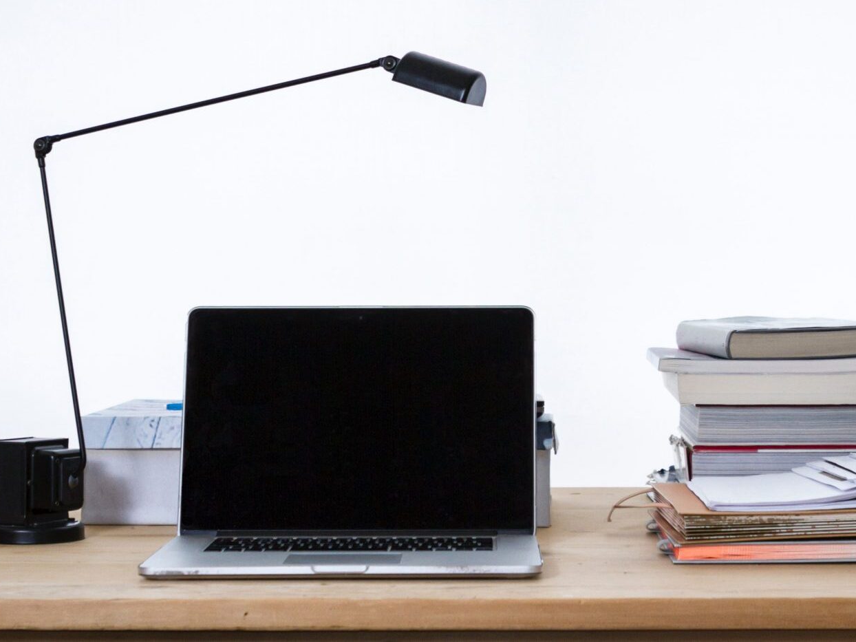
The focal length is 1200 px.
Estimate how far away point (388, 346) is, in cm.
125.4
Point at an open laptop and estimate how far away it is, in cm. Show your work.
Position in the image: (356, 445)
Opposite edges: (184, 459), (532, 427)
Size in pixels = sqrt((532 - 184)^2 + (459 - 427)^2) = 349 px
Real size ≈ 36.0 cm
Distance from the camera = focal length * real size / size in pixels = 1200 * 36.0 / 349 = 123.8 cm
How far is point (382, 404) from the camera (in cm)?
124.3
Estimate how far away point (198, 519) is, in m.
1.211
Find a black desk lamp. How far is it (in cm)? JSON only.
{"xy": [46, 461], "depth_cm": 123.8}
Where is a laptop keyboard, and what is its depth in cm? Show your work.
Position in the image: (349, 546)
Opposite edges: (205, 549), (490, 542)
Size in pixels = sqrt((490 - 205)^2 + (549 - 542)^2) = 285 px
Real size ≈ 27.6 cm
Distance from the camera = focal length * real size / size in pixels = 1200 * 27.6 / 285 = 116.2 cm
